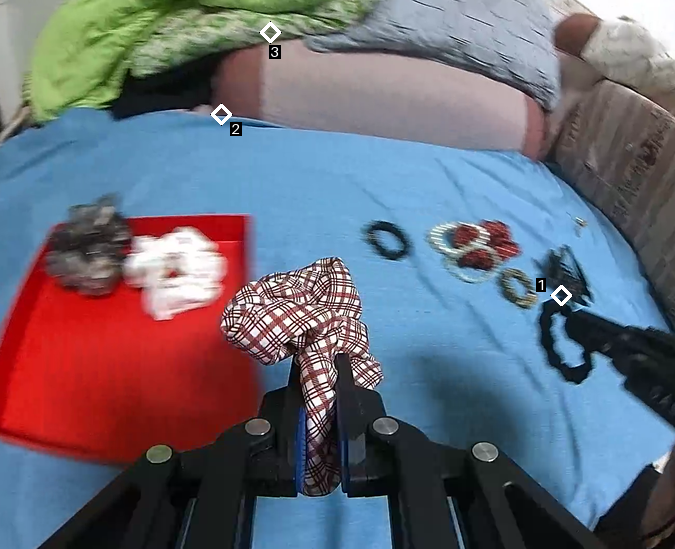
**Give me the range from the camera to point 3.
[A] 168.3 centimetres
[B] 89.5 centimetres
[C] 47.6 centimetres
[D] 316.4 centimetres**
[C] 47.6 centimetres

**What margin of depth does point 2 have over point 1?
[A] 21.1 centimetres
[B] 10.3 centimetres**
[A] 21.1 centimetres

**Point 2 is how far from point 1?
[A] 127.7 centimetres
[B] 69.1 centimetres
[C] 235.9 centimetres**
[B] 69.1 centimetres

